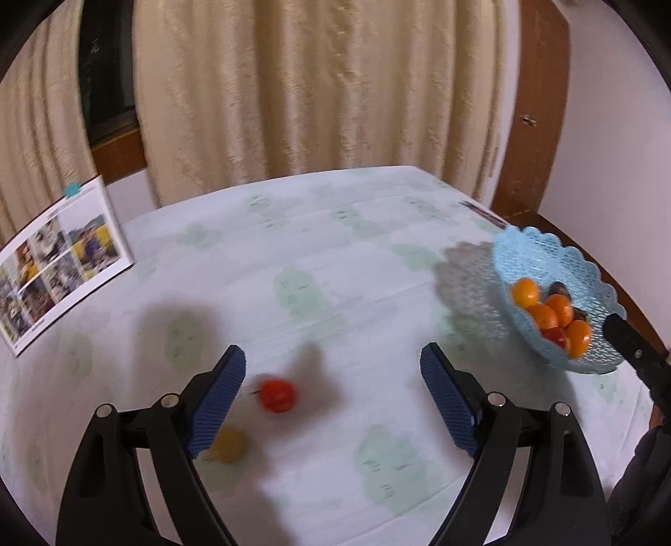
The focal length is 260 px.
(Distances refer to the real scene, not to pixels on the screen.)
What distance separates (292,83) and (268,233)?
379 mm

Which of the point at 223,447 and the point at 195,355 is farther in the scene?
the point at 195,355

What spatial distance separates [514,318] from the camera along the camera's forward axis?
18.6 centimetres

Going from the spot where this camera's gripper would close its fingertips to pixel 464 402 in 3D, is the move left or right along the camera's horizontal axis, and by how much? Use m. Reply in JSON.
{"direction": "right", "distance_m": 0.042}

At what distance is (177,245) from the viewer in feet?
1.054

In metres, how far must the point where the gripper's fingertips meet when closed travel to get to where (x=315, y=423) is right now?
0.078

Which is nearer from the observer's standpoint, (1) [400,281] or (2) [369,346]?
(2) [369,346]

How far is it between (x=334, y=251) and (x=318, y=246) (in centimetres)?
2.3

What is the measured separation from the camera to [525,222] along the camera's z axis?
6.010 feet

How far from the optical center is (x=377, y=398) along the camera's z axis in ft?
0.581

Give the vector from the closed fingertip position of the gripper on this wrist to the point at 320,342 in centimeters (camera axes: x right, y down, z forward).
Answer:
(-1.0, 2.1, 8.5)

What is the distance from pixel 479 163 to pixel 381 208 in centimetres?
75.8

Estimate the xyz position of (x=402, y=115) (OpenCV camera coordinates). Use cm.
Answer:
(21.5, -50.1, 66.6)

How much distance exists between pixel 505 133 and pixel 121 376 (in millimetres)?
1695

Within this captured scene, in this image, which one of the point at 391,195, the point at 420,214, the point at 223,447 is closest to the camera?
the point at 223,447

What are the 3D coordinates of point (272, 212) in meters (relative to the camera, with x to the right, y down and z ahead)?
(-0.092, -0.099, 0.378)

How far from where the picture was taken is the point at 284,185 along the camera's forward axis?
42.4 cm

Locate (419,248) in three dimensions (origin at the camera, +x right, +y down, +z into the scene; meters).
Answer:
(0.111, -0.036, 0.316)

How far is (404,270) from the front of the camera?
28.6cm

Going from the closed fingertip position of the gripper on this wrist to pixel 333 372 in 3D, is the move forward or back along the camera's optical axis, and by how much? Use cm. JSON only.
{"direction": "forward", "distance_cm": 6.5}

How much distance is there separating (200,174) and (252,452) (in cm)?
63.4

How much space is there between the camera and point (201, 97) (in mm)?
421

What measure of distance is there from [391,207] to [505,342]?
0.271m

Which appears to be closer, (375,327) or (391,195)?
(375,327)

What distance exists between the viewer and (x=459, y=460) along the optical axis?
134 millimetres

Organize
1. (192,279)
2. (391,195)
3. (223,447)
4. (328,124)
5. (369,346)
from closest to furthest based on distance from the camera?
1. (223,447)
2. (369,346)
3. (192,279)
4. (391,195)
5. (328,124)

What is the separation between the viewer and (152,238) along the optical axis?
336mm
